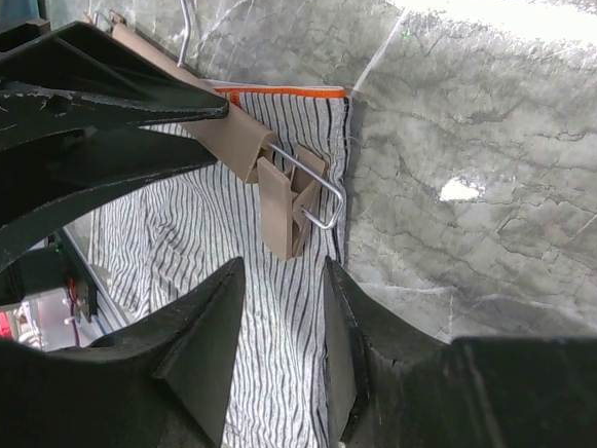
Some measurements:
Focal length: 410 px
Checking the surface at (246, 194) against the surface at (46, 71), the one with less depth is the surface at (46, 71).
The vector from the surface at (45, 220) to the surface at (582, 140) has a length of 0.20 m.
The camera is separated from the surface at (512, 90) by 0.12 m.
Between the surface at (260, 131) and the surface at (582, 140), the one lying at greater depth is the surface at (260, 131).
